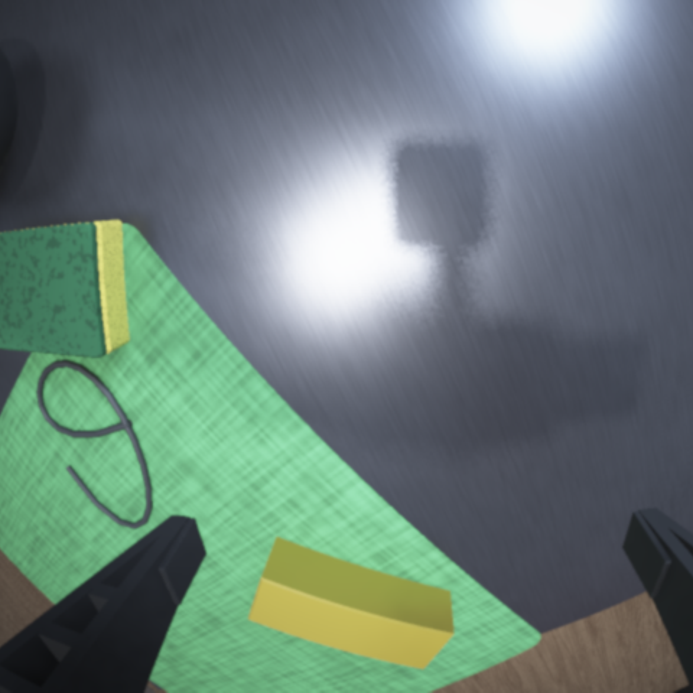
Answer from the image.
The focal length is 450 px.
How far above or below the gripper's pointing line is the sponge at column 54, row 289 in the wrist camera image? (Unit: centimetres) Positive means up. 4.4
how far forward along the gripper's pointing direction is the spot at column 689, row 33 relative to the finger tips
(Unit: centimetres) 11.2
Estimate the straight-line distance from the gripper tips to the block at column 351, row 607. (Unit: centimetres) 14.3
